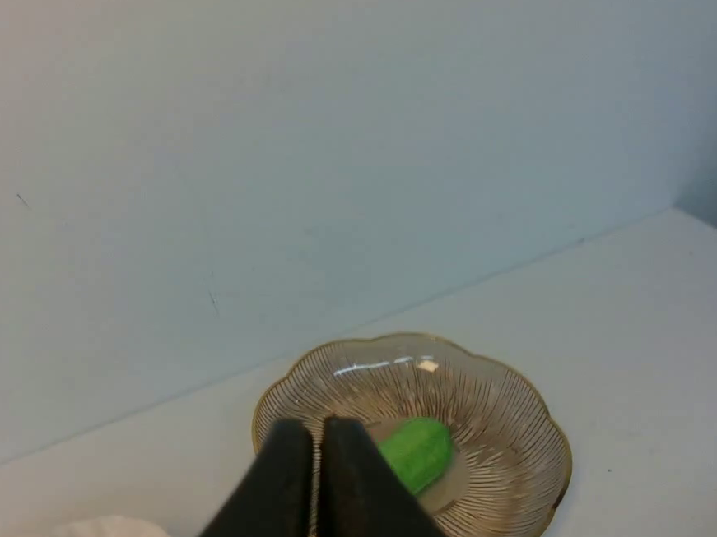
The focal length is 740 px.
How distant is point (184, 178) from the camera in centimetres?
57.7

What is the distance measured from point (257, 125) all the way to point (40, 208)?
0.581 ft

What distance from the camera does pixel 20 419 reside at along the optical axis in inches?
23.96

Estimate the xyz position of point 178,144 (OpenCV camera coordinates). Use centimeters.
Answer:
(-13.7, -9.5, 55.9)

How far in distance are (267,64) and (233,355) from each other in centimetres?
28.1

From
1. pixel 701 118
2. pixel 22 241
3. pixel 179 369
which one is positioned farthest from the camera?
pixel 701 118

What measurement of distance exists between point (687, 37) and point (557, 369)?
384 millimetres

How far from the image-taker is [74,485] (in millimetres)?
592

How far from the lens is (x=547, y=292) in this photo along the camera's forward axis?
87.7cm

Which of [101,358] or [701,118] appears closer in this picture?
[101,358]

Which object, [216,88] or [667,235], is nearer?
[216,88]

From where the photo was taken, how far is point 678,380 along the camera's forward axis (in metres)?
0.76

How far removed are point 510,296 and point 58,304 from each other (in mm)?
503

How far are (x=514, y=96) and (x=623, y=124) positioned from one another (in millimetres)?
182

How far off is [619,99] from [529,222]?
0.16m

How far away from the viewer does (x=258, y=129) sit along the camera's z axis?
0.59 m

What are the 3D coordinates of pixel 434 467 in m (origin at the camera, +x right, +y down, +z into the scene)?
(0.060, 0.159, 0.595)

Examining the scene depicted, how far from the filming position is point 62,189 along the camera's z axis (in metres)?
0.53

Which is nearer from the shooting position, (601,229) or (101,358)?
(101,358)

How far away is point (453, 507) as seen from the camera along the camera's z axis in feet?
1.98

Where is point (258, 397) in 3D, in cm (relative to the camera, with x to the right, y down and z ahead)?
(-9.4, 12.3, 69.8)

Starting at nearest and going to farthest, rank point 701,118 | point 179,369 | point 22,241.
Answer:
point 22,241 < point 179,369 < point 701,118

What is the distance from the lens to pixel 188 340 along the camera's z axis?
664mm
